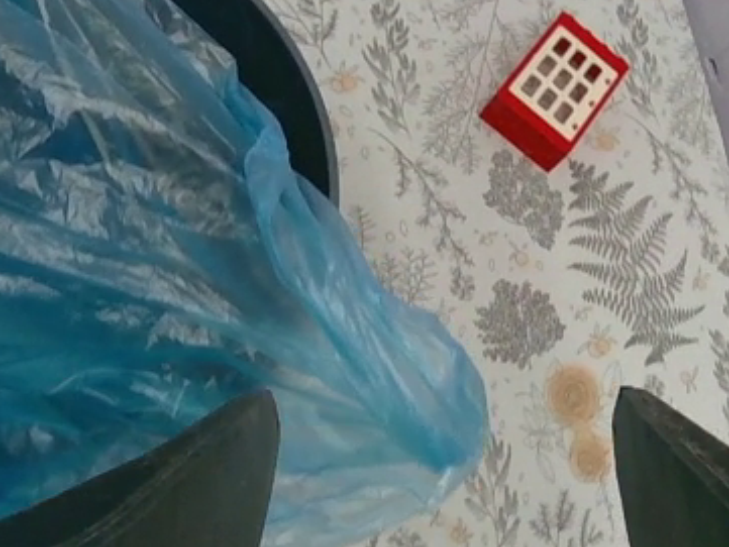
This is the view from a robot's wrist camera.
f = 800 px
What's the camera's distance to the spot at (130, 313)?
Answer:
About 0.177 metres from the camera.
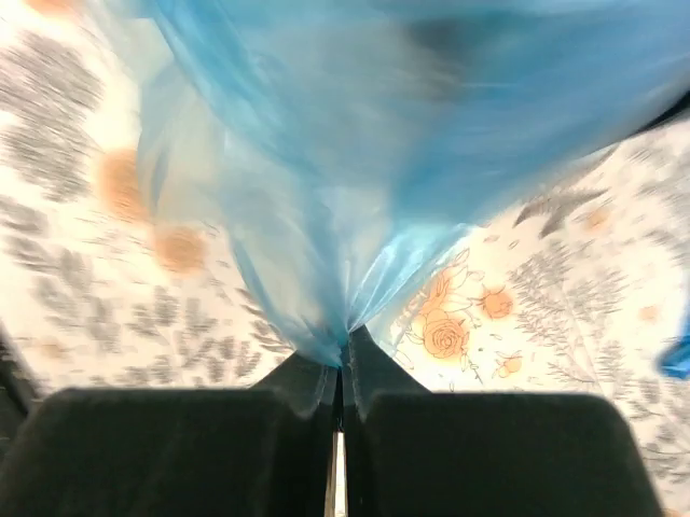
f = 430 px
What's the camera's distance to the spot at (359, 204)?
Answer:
About 0.247 metres from the camera.
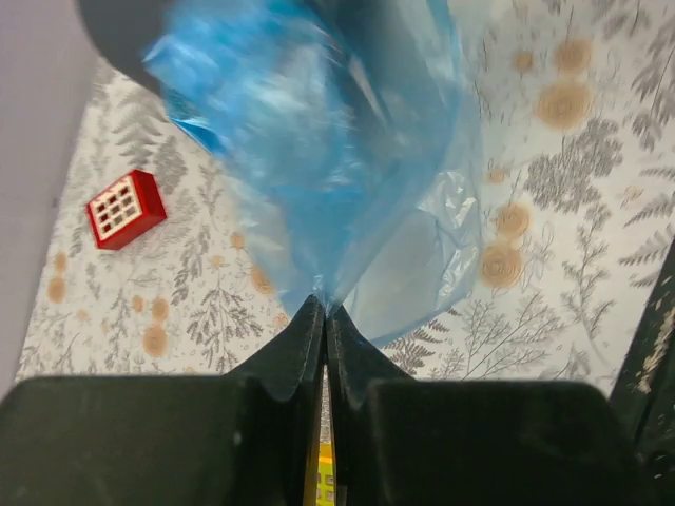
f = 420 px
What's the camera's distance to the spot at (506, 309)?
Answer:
About 0.361 metres from the camera.
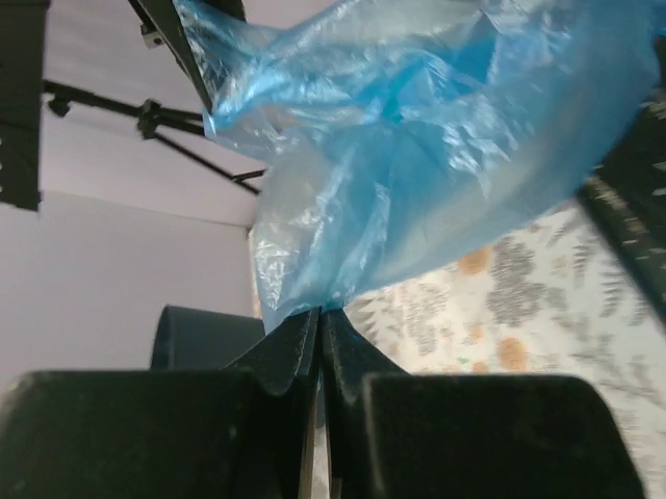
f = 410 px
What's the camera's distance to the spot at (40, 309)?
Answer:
About 0.771 metres from the camera.
